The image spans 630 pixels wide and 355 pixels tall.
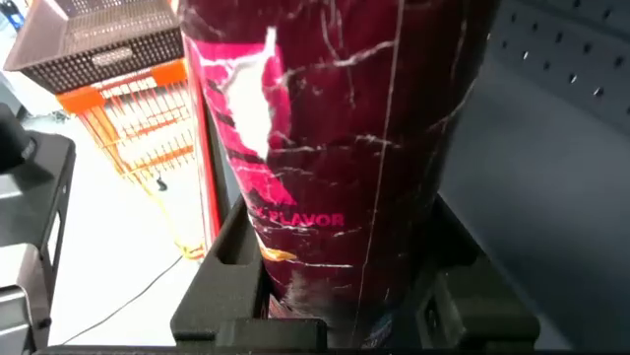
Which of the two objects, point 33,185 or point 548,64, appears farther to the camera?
point 33,185

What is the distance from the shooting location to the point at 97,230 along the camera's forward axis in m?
1.398

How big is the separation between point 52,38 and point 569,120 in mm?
907

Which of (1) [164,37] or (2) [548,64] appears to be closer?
(2) [548,64]

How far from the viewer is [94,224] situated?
1425mm

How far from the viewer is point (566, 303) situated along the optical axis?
18.1 cm

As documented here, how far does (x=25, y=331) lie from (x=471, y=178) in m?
0.408

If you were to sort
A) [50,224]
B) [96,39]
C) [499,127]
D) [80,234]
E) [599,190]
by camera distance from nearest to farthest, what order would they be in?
1. [599,190]
2. [499,127]
3. [50,224]
4. [96,39]
5. [80,234]

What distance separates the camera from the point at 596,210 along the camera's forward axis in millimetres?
220

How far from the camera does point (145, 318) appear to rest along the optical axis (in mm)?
1110

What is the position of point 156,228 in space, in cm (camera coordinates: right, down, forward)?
(-67.6, 20.8, 137.4)

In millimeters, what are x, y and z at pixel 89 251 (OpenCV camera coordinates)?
(-932, 298, 1329)

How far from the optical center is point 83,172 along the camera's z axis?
5.407 ft

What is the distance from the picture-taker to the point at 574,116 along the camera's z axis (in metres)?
0.277

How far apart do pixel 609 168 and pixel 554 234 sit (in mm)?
88

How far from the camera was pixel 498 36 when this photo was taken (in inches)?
13.08

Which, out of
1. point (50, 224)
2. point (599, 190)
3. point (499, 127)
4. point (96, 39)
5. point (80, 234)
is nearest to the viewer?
point (599, 190)

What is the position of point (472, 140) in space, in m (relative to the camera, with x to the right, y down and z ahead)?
(0.136, -0.034, 0.281)

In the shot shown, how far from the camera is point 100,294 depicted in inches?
46.33

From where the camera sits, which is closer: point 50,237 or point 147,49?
point 50,237

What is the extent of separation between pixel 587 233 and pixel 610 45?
14.3 centimetres

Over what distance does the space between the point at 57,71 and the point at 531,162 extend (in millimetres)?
779

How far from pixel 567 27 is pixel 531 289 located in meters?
0.220
